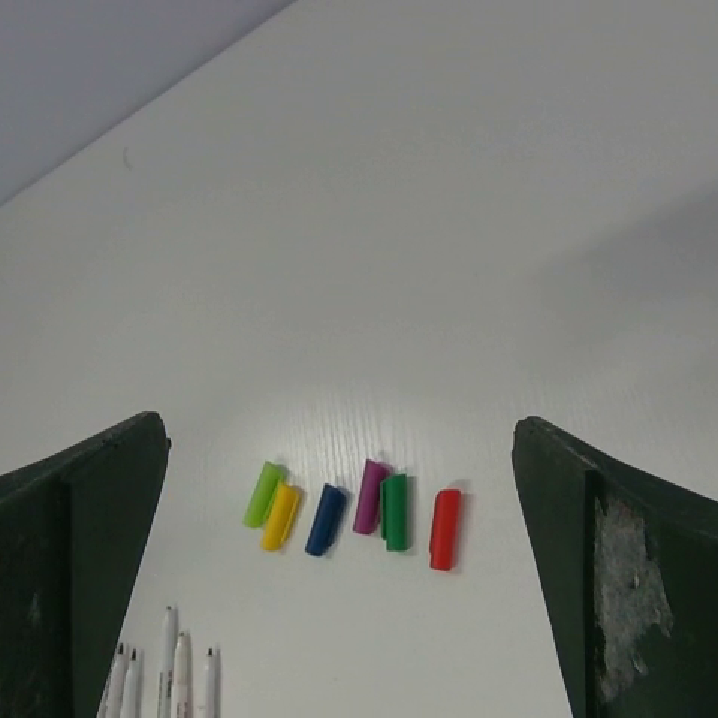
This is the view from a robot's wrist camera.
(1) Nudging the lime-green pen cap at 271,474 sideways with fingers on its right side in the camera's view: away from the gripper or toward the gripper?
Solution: Away from the gripper
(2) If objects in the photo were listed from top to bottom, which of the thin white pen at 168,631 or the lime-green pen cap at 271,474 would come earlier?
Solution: The lime-green pen cap
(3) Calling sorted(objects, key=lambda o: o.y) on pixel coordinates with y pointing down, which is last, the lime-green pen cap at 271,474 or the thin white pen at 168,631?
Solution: The thin white pen
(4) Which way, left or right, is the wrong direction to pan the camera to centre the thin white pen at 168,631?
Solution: Right
